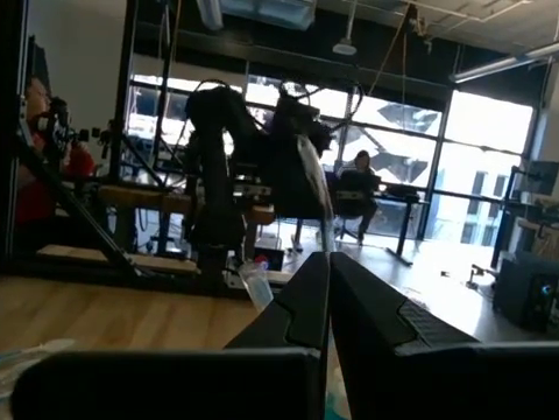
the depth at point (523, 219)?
approx. 3.51m
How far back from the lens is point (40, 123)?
approx. 1.52m
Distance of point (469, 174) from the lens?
approx. 4.33m
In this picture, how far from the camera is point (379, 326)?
approx. 0.07m
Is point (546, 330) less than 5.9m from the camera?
yes
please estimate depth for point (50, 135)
approx. 1.59m
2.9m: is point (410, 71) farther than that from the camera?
yes
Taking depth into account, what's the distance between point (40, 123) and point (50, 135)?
approx. 0.08m
